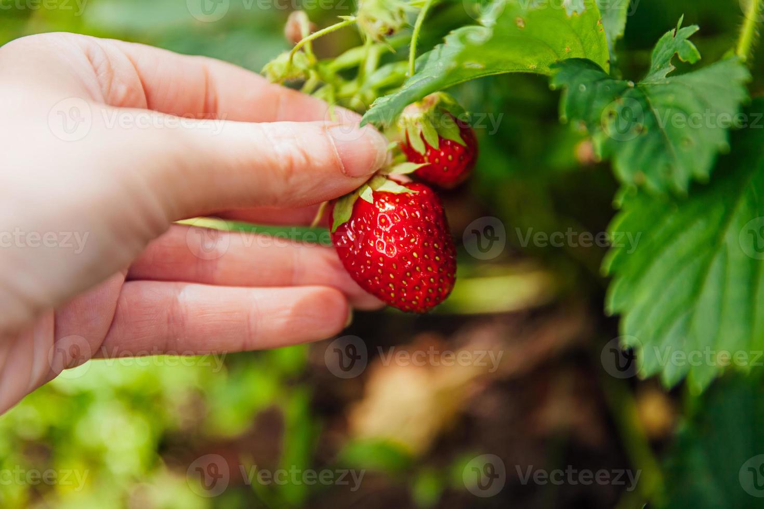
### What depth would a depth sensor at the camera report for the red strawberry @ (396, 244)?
In this image, the depth of the red strawberry @ (396, 244) is roughly 0.194 m.

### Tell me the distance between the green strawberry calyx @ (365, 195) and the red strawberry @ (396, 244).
The 3D distance between the green strawberry calyx @ (365, 195) and the red strawberry @ (396, 244) comes to 0.014 m.

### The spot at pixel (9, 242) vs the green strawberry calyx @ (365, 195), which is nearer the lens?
Measured from the camera, the closer of the spot at pixel (9, 242) and the green strawberry calyx @ (365, 195) is the spot at pixel (9, 242).

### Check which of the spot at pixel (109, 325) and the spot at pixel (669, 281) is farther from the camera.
Comparing the spot at pixel (669, 281) and the spot at pixel (109, 325), the more distant object is the spot at pixel (109, 325).

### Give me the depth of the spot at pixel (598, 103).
Along the camera's viewing axis, the spot at pixel (598, 103) is 0.163 m out.

